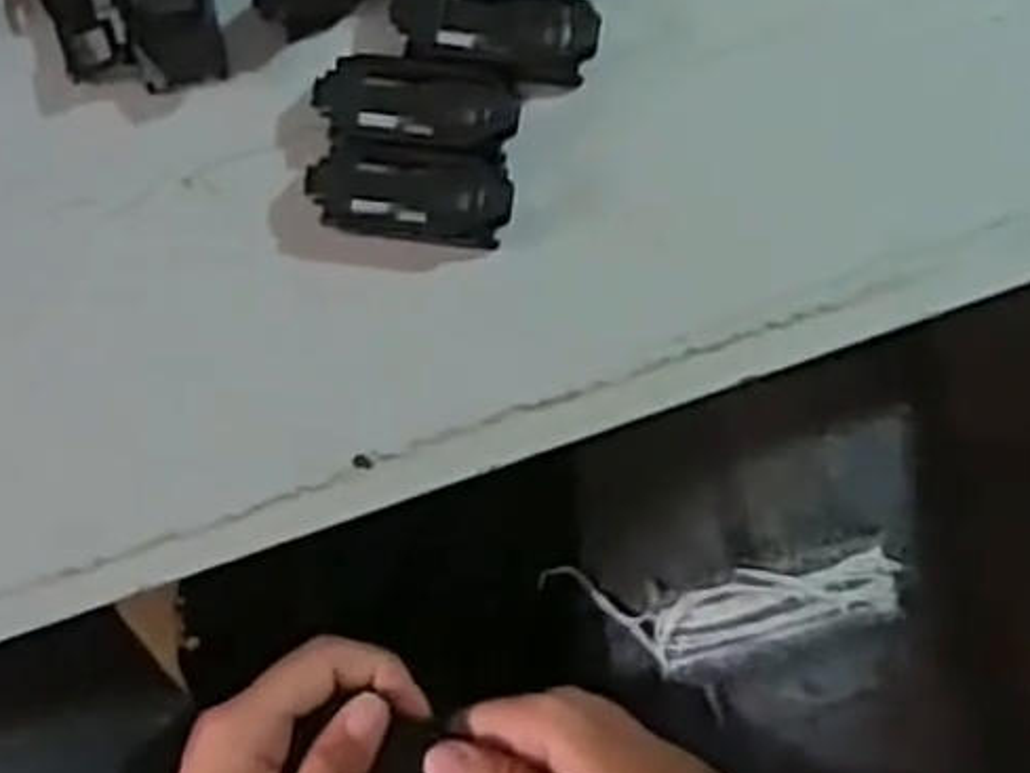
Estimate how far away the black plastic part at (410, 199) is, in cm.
34.2
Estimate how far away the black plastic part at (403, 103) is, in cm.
34.2
